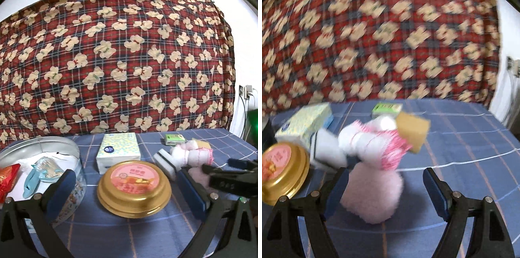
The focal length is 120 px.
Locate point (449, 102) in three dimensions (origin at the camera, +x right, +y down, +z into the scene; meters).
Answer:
(0.220, -0.102, 0.418)

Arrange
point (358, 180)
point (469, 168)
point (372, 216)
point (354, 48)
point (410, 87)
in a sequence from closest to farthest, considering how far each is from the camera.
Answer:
point (372, 216) < point (358, 180) < point (469, 168) < point (354, 48) < point (410, 87)

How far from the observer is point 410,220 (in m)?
0.115

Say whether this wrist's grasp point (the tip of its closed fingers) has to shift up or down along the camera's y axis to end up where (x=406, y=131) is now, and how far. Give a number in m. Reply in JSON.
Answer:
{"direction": "up", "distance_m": 0.041}

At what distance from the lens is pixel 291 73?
0.291 meters

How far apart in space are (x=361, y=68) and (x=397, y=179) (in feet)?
1.140

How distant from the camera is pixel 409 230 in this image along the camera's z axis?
0.344ft

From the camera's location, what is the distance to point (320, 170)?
0.171 meters

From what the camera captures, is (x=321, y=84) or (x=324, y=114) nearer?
(x=324, y=114)

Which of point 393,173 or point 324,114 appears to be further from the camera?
point 324,114

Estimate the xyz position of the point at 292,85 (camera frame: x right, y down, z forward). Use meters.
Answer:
(-0.359, -0.171, 0.318)

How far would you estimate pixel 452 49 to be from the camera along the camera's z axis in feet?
1.055

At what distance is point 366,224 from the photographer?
0.110 m

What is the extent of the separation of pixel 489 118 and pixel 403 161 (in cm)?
37.8

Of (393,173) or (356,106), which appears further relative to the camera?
(356,106)

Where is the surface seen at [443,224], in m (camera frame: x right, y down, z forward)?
(0.067, 0.116, 0.106)

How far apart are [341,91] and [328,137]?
27.1 centimetres

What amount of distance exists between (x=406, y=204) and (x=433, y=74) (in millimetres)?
402

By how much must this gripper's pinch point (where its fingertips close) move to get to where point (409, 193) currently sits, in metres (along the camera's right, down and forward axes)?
(0.030, 0.042, 0.022)

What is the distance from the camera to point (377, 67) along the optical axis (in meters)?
0.358

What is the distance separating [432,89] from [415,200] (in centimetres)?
38.6

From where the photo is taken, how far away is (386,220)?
116 millimetres

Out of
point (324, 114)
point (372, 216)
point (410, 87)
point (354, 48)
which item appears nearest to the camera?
point (372, 216)

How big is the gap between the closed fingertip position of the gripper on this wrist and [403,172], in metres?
0.061

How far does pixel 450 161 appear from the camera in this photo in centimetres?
19.3

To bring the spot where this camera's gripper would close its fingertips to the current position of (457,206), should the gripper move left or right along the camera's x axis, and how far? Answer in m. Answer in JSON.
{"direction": "right", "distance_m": 0.048}

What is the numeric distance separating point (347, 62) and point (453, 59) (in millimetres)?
364
